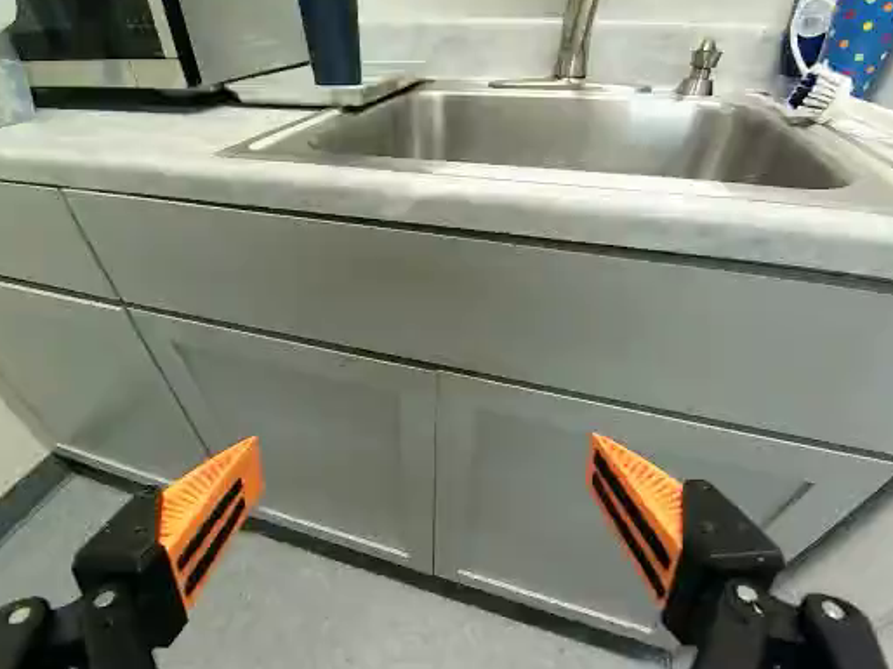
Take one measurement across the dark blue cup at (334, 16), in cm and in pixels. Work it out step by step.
Real span ≈ 7.4 cm
Opposite edges: (302, 19), (356, 15)
Span in pixels = √((356 − 302)² + (19 − 15)²) = 54 px
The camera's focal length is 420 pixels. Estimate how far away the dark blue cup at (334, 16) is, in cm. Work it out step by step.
Depth = focal length × real span / span in pixels = 420 × 7.4 / 54 = 57.6 cm
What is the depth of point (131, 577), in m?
0.108
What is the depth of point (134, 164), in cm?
41.8
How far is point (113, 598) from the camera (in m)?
0.103
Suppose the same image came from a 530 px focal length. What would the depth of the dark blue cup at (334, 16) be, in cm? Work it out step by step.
Depth = focal length × real span / span in pixels = 530 × 7.4 / 54 = 72.6 cm
